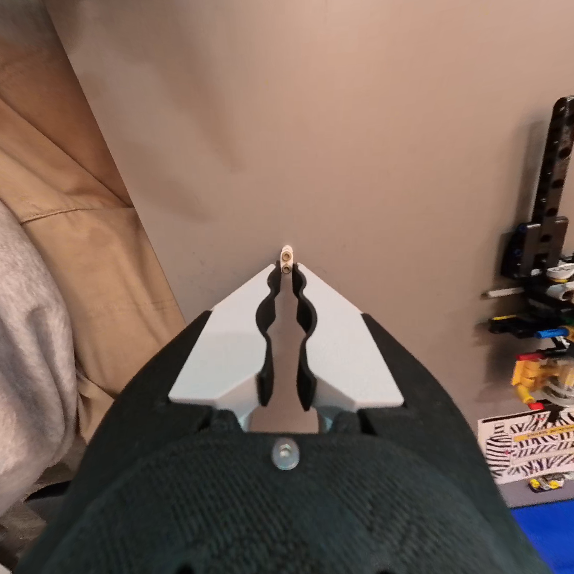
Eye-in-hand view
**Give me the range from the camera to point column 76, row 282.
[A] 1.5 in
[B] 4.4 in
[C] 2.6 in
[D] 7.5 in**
[D] 7.5 in

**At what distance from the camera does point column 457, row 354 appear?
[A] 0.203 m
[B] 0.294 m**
[A] 0.203 m

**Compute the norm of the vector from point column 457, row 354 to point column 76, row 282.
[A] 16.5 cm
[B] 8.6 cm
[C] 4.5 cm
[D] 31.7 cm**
[D] 31.7 cm

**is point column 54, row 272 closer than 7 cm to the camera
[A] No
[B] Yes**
[A] No

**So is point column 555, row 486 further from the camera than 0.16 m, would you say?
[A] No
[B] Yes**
[B] Yes

